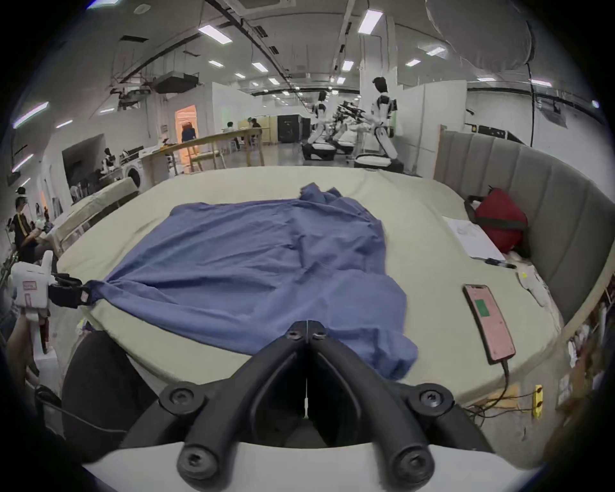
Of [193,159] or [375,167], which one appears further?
[193,159]

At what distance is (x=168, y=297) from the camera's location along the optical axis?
249mm

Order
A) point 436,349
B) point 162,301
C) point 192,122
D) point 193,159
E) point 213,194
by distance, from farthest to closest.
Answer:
point 192,122 > point 193,159 > point 213,194 > point 162,301 > point 436,349

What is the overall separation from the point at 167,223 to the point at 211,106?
7360 mm

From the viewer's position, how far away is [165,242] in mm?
368

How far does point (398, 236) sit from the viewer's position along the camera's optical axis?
0.401 m

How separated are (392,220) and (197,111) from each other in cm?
808.2

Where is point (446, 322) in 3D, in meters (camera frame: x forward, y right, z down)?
(0.209, 0.211, 0.116)

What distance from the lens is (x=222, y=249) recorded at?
0.362 metres

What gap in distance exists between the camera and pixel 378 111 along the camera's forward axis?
1867 mm

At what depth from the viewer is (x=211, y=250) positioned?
0.359 meters

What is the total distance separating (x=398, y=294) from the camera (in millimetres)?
255

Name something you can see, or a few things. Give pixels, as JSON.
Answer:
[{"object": "grey headboard", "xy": [549, 200]}, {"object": "phone", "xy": [487, 318]}, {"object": "red bag", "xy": [500, 222]}]

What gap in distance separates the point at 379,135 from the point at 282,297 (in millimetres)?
2678

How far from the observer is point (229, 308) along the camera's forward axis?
0.250 metres

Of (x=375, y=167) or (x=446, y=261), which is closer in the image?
(x=446, y=261)

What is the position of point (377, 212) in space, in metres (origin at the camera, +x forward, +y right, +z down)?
(0.506, 0.205, -0.100)

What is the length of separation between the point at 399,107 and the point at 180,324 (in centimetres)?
457.8
